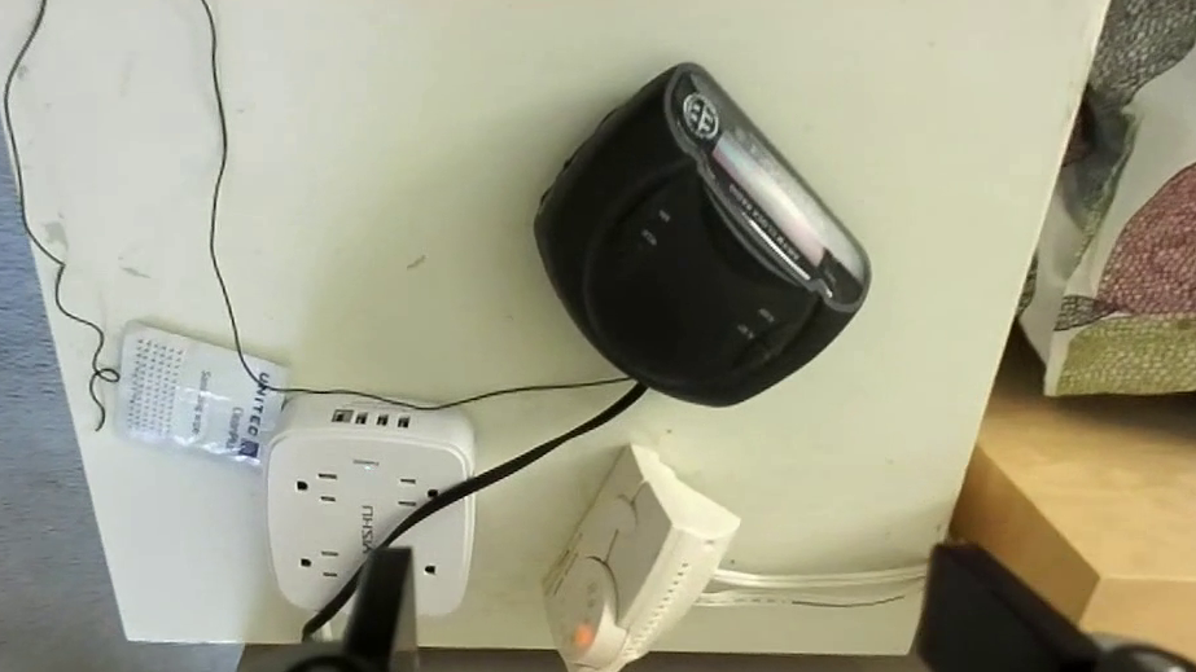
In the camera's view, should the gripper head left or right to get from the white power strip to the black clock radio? right
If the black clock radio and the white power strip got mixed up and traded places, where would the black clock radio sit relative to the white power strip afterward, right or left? left
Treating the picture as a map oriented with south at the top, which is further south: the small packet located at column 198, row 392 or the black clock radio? the black clock radio
